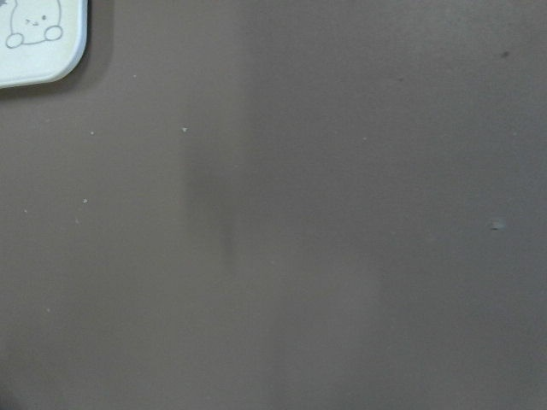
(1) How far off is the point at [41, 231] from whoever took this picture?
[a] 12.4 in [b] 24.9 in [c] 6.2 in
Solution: a
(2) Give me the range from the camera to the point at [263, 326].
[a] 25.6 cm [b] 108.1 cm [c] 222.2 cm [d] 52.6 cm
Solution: a
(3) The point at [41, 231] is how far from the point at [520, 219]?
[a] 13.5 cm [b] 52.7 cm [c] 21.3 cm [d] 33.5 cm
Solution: d
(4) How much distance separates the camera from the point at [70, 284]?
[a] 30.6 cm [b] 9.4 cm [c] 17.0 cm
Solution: a
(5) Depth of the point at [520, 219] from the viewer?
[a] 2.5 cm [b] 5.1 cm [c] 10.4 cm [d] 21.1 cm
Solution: d
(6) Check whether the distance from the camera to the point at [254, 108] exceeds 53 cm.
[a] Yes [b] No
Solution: b
